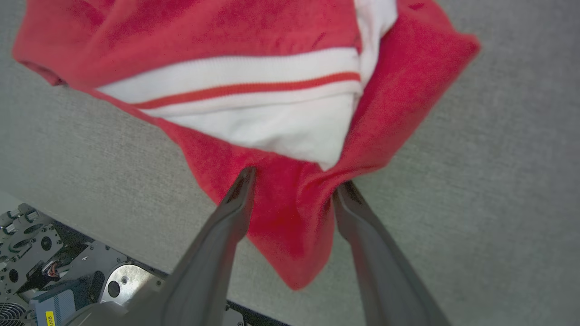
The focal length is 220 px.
Work out how far the spot at pixel column 392, row 176 is from the camera's viewpoint.
a. 21.8 centimetres b. 10.8 centimetres
-> b
Work out which of the spot at pixel column 54, row 174 and the spot at pixel column 474, row 257 is closer to the camera.
a. the spot at pixel column 54, row 174 b. the spot at pixel column 474, row 257
-> b
Depth reading at the spot at pixel column 392, row 121?
a. 9.5 centimetres b. 5.3 centimetres
-> a
Need depth of the spot at pixel column 264, row 187 from the camera.
a. 11.5 centimetres b. 41.2 centimetres c. 77.9 centimetres d. 21.8 centimetres
-> a
For the log: distance between the spot at pixel column 474, row 257 and the spot at pixel column 54, row 174?
a. 16.3 centimetres b. 10.5 centimetres c. 25.3 centimetres
-> c
Tell me the distance from the camera to the spot at pixel column 450, row 232.
a. 17.9 centimetres b. 10.7 centimetres
-> b
how far away is the spot at pixel column 501, row 205 from the camera in this shot
a. 36.6 centimetres b. 10.3 centimetres c. 24.0 centimetres d. 15.7 centimetres
-> b
